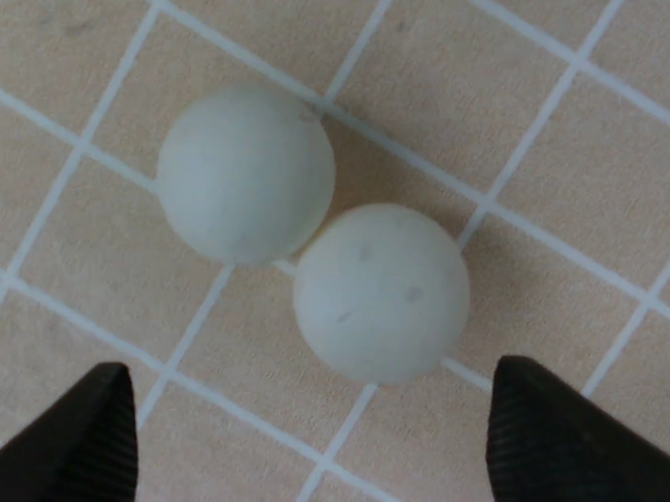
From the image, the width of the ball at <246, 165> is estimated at 3.7 cm.
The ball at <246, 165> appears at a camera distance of 15.1 cm.
